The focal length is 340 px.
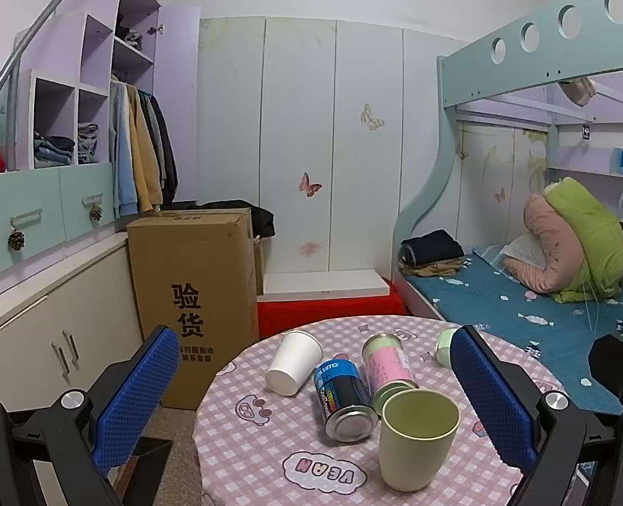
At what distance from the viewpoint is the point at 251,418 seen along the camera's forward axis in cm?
42.8

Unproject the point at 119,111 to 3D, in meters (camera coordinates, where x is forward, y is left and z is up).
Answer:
(1.145, 0.785, 0.559)

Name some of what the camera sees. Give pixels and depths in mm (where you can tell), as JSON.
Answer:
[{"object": "cardboard box", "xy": [194, 296], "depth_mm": 1194}, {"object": "bunk bed", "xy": [565, 319], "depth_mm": 1141}, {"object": "pink-green can", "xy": [390, 369], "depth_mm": 435}, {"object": "dark blue can", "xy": [345, 399], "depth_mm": 380}, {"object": "small green cup", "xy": [445, 346]}, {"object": "pale yellow-green cup", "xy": [418, 438]}]

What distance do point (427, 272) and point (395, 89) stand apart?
1.032 meters

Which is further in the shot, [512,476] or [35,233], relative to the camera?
[35,233]

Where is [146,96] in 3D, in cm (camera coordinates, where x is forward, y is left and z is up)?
(137.0, 78.7, 73.3)

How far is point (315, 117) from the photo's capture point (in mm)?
1745

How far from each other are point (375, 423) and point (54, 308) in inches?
31.62

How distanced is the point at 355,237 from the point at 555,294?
1.145 meters

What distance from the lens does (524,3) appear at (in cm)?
162.6

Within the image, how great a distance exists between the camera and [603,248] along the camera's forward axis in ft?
3.848

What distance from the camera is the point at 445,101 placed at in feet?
5.619

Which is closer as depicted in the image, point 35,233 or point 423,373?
point 423,373

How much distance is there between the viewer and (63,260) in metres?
0.874

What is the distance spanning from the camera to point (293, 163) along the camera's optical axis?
179.8 cm

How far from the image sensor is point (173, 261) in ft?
3.763

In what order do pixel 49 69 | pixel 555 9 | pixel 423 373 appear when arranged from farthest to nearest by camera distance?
pixel 49 69 → pixel 555 9 → pixel 423 373

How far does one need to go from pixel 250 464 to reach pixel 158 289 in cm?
97.0
